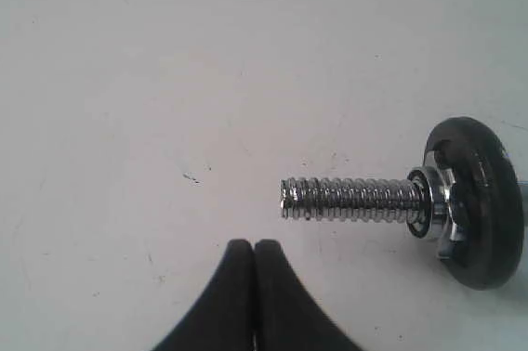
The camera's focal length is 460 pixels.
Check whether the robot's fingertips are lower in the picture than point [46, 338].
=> no
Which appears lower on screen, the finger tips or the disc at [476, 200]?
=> the finger tips
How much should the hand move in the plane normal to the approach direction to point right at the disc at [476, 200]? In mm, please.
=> 110 mm to the right, then 29 mm down
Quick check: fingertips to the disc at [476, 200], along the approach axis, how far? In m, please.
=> 0.101 m
